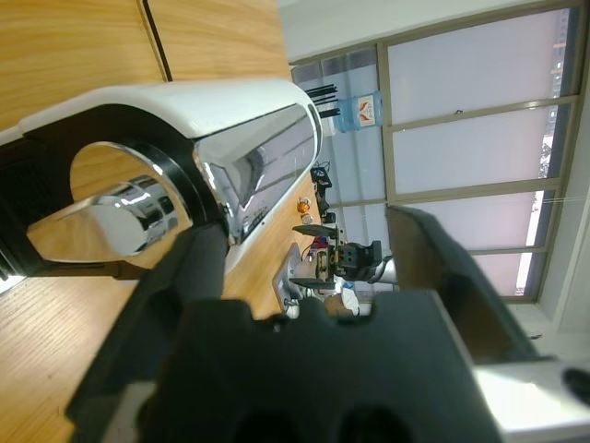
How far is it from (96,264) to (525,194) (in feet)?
9.442

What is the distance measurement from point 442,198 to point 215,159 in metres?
2.636

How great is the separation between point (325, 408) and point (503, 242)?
303.5 cm

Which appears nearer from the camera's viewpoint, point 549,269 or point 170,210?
point 170,210

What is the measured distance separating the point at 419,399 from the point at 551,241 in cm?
316.0

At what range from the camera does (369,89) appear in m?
2.136

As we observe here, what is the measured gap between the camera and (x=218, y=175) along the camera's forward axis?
0.121 meters

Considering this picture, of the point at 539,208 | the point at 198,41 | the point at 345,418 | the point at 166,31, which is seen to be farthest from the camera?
the point at 539,208

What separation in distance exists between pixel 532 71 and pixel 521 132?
40.9 cm

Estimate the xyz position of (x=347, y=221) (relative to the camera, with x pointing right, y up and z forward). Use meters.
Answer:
(0.462, 0.174, 2.741)

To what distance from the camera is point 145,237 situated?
11.5 cm

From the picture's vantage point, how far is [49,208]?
0.499 ft

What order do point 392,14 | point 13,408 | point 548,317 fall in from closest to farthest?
point 13,408, point 392,14, point 548,317

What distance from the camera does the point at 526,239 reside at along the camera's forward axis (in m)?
2.403

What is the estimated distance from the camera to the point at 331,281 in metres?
0.447

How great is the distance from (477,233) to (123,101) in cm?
290.2

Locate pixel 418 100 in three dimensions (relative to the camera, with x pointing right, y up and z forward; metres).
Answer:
(0.894, 1.063, 2.088)

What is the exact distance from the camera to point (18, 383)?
20.4 cm

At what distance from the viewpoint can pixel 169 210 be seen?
0.119 m

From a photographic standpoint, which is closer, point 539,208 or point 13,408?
point 13,408

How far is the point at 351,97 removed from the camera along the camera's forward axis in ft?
6.824

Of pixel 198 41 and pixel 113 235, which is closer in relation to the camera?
pixel 113 235

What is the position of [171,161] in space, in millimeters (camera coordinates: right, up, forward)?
(-55, 33, 117)
